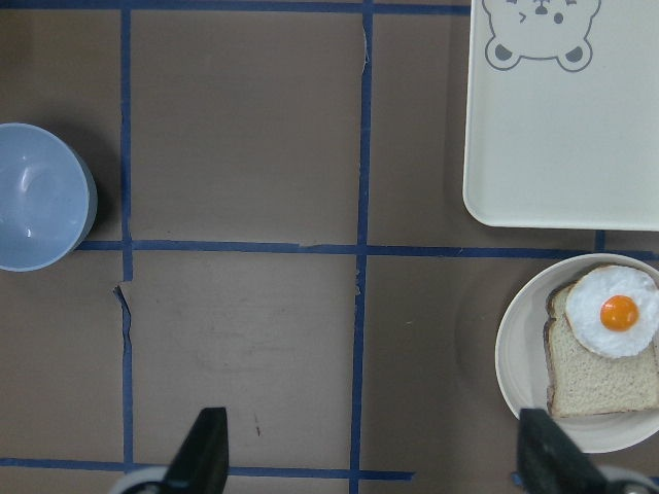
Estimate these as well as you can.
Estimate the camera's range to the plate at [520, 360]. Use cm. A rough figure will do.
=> Roughly 48 cm from the viewpoint.
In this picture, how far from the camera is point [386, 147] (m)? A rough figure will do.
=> About 0.48 m.
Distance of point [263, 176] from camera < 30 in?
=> yes
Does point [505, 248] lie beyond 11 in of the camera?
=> yes
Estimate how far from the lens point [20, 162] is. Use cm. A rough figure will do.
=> 48 cm.
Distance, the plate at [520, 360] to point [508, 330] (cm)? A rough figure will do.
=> Looks like 4 cm.
